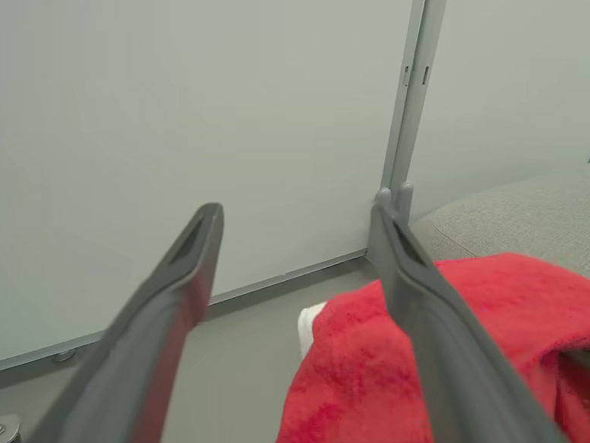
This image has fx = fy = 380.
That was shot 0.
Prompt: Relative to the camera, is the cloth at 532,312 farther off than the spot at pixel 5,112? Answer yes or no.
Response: no

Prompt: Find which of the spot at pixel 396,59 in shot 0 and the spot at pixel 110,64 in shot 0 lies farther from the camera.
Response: the spot at pixel 396,59 in shot 0

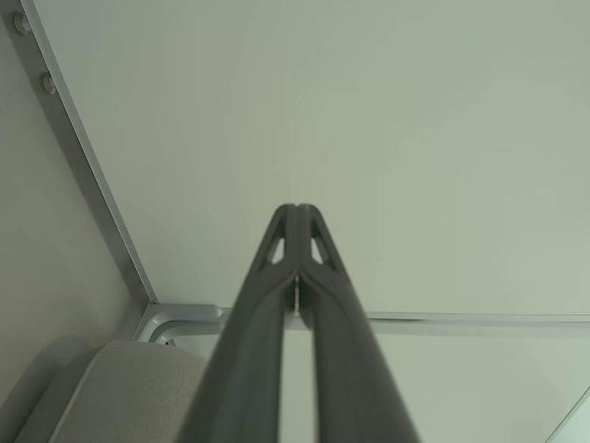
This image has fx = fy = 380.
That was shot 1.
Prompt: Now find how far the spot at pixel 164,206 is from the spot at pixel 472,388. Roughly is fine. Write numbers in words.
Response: eighty-nine centimetres

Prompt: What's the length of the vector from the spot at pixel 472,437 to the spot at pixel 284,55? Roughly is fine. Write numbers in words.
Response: one hundred twenty-two centimetres

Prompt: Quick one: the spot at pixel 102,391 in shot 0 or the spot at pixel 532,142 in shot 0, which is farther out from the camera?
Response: the spot at pixel 532,142 in shot 0

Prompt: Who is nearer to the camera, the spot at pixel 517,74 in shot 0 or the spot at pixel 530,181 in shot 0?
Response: the spot at pixel 530,181 in shot 0

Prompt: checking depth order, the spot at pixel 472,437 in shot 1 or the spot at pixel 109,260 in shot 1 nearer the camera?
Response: the spot at pixel 109,260 in shot 1

